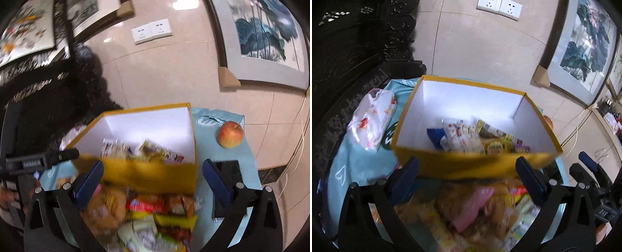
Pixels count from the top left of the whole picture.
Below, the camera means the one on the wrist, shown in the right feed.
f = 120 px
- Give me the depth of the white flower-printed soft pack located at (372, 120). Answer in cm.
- I'd say 22.2cm.
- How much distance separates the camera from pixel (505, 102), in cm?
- Roughly 36.7cm from the viewpoint.
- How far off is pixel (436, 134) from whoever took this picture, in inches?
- 9.9in.
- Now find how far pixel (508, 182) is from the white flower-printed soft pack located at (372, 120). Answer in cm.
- Around 33.1cm.
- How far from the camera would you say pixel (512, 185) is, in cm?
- Estimated at 20.2cm.
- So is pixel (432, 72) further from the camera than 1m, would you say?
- no
